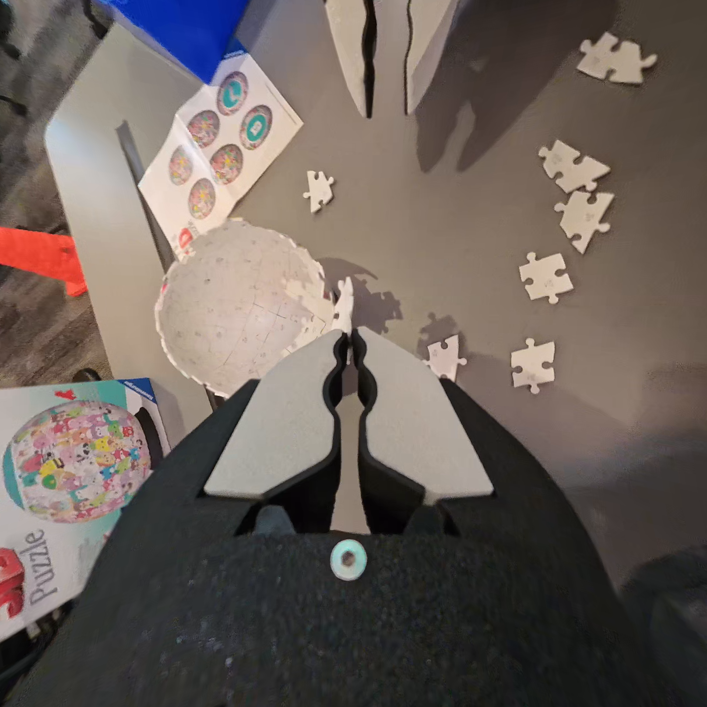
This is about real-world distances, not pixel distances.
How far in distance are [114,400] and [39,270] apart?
167.3 cm

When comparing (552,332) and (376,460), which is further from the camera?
(552,332)

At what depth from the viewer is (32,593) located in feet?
0.76

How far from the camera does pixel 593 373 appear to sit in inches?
8.04

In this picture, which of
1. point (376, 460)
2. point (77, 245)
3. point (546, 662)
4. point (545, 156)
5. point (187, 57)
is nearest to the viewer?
point (546, 662)

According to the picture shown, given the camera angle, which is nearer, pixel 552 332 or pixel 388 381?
pixel 388 381

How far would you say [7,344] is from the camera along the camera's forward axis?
195.3cm

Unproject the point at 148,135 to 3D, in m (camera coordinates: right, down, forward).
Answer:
(-0.264, -0.282, 0.383)

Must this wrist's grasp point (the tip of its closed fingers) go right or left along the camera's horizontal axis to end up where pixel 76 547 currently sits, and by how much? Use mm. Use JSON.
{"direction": "left", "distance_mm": 246}

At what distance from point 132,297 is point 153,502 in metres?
0.44

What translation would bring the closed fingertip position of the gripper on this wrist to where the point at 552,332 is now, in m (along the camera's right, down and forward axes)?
(0.145, -0.006, 0.070)

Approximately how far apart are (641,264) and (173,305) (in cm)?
32.9

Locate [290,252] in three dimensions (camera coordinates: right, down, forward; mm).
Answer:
(-51, -82, 239)

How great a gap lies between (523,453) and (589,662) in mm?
38

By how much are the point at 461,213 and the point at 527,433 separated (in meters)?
0.18

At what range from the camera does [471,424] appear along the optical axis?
0.08 metres

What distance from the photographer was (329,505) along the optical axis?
0.915ft

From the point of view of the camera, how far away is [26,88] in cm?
179.7

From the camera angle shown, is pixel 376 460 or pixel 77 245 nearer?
pixel 376 460

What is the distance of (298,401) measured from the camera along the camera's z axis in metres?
0.09

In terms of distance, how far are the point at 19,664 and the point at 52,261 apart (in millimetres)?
1528

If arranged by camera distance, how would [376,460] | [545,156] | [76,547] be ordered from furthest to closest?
[76,547]
[545,156]
[376,460]

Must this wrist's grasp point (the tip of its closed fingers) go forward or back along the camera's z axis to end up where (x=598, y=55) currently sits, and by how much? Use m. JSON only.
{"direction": "forward", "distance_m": 0.056}

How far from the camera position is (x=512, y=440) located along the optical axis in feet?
0.24

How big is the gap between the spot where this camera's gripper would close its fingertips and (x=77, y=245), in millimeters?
539

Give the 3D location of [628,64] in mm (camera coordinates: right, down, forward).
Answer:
(179, -188, 193)

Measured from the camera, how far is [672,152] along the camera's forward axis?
0.19m
